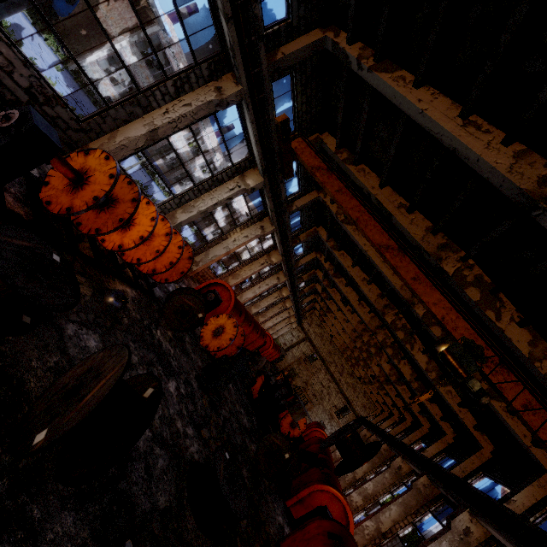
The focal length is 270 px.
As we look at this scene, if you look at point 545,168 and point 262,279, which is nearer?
point 545,168

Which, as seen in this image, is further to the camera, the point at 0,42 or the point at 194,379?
the point at 194,379

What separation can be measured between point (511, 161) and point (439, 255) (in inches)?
178

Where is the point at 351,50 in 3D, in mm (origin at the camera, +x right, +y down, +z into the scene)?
(2614, -7441, 9141)

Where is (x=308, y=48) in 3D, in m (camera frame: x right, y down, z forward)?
(1.26, -8.00, 9.72)

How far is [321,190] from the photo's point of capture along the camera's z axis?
1794 cm

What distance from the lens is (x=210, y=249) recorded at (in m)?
17.3

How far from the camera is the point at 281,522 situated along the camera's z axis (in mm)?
9984

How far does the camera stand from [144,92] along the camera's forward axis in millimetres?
8750

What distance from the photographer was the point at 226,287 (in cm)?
1575

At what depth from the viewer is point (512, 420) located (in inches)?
475

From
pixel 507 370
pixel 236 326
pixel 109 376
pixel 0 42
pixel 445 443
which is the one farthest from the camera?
pixel 445 443

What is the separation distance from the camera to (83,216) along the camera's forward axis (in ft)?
23.7

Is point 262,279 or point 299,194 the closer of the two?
point 299,194

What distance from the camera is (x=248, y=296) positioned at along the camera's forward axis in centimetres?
2555

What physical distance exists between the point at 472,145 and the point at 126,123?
10.5 meters

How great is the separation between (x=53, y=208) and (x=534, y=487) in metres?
19.3

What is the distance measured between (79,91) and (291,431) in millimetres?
29036

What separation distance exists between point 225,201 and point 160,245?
5503 mm

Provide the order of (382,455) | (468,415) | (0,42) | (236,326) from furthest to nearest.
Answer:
(382,455) > (468,415) > (236,326) > (0,42)

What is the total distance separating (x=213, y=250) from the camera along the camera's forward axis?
1728cm

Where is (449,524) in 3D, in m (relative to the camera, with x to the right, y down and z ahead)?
(7.18, 10.21, 11.13)

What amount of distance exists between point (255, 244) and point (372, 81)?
1980 inches
